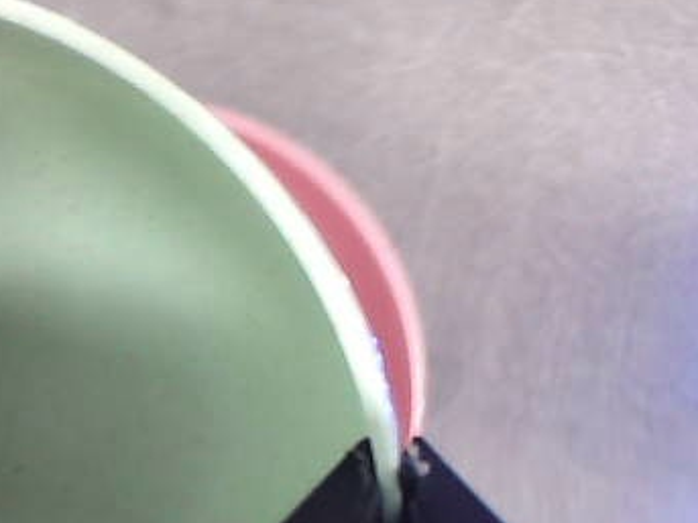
What distance separates the point at (180, 381) from the camera? Answer in mm. Tell me briefly.
Answer: Close to 157 mm.
Compute the depth of the point at (324, 3) in camera coordinates. Answer in mm. Tell me briefly.
Answer: The point at (324, 3) sits about 357 mm away.
How far does the camera sit from the point at (25, 452)? Answer in mm. Tell me briefly.
Answer: Roughly 167 mm from the viewpoint.
What depth would a depth sensor at the camera report for the point at (517, 436)? Answer in mm. Tell me briefly.
Answer: Its depth is about 327 mm.
please estimate depth for the point at (167, 184)
Answer in mm. Tell me briefly.
Answer: I'd estimate 146 mm.
